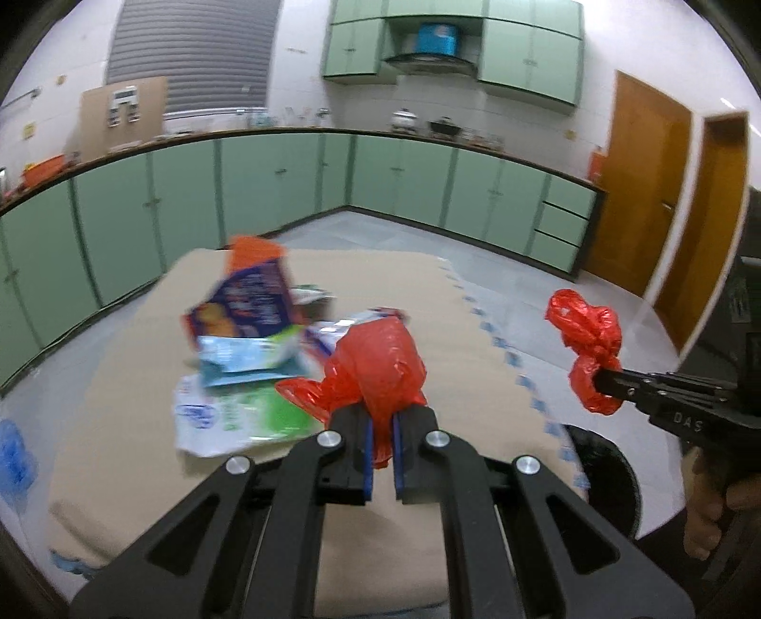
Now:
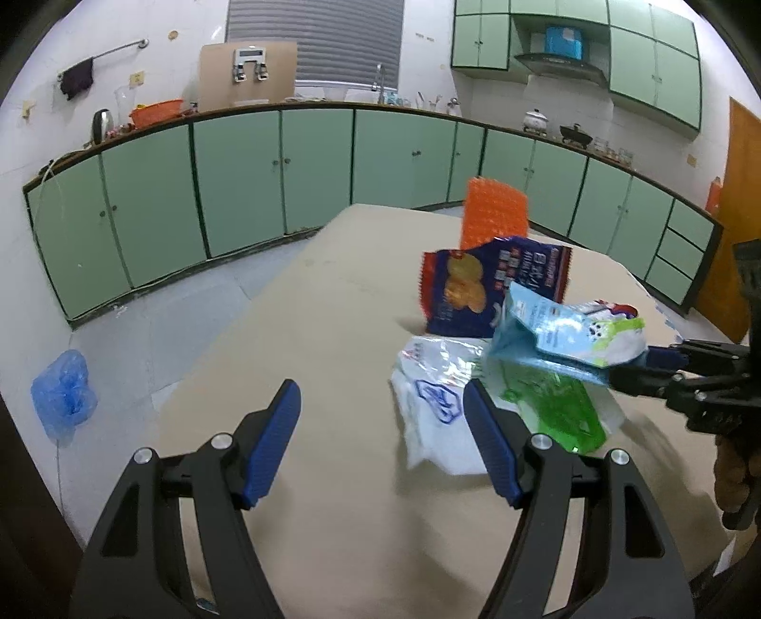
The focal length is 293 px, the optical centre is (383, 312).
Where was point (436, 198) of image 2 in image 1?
[305, 211]
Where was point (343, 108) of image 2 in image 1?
[207, 140]
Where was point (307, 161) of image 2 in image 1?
[177, 198]
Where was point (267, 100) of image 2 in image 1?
[138, 141]
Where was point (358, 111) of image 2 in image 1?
[222, 139]
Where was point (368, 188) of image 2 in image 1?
[238, 214]
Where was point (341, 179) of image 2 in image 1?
[210, 209]
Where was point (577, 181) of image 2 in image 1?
[445, 173]
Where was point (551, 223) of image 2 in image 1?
[422, 216]
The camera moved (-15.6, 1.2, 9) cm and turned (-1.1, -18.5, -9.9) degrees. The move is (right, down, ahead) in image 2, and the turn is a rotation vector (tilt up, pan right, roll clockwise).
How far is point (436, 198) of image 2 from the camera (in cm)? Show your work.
Same point in image 1: (305, 211)
Lens distortion: too large to triangulate
Depth by eye ≈ 215.9 cm
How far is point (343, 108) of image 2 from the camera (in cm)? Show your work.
Same point in image 1: (207, 140)
Lens distortion: too large to triangulate
Depth by eye ≈ 129.8 cm
